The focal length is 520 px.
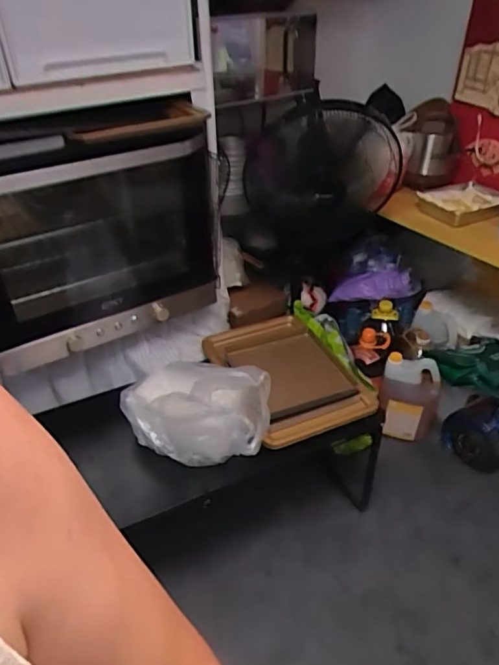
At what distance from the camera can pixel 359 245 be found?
2092 millimetres

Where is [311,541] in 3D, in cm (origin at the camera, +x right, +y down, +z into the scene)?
(19.2, 64.7, 160.1)

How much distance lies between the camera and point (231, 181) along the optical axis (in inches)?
68.27

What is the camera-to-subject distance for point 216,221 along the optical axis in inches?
60.29

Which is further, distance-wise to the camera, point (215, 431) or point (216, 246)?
point (216, 246)

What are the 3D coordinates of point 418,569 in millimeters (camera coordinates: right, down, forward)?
(507, 708, 1545)

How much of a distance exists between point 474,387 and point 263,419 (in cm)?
90.9

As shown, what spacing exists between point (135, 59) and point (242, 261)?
96.0cm

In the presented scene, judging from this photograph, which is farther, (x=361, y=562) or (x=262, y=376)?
(x=361, y=562)

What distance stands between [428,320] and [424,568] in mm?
894

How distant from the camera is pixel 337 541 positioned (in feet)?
5.284

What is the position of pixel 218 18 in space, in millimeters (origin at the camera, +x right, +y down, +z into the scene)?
(-91, -927, 1526)

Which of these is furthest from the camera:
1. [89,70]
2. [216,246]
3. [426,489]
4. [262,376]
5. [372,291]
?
[372,291]

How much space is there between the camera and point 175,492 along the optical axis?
120.7 cm

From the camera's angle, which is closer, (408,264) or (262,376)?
(262,376)

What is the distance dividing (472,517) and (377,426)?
58.9 centimetres

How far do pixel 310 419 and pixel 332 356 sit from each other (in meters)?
0.277

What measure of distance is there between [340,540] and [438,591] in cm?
30.4

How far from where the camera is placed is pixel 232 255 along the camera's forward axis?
2.049 meters

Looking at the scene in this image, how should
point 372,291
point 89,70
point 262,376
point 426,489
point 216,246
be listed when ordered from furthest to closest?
point 372,291
point 426,489
point 216,246
point 89,70
point 262,376

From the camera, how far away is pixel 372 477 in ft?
5.833

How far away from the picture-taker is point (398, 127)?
5.393 feet

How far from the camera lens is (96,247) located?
1.758 m
